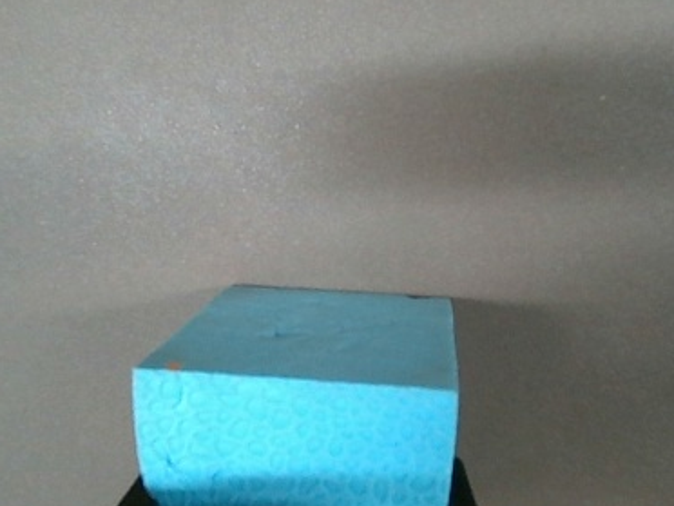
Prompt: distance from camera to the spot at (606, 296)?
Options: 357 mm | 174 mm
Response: 174 mm

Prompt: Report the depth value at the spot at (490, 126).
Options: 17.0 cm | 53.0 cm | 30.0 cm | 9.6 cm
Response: 17.0 cm

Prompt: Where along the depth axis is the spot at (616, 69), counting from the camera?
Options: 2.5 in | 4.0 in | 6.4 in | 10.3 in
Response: 6.4 in

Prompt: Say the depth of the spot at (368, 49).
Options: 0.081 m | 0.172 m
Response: 0.172 m

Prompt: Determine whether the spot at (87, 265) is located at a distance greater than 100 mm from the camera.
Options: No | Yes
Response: Yes

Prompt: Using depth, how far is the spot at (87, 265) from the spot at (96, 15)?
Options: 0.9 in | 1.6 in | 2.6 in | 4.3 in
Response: 2.6 in

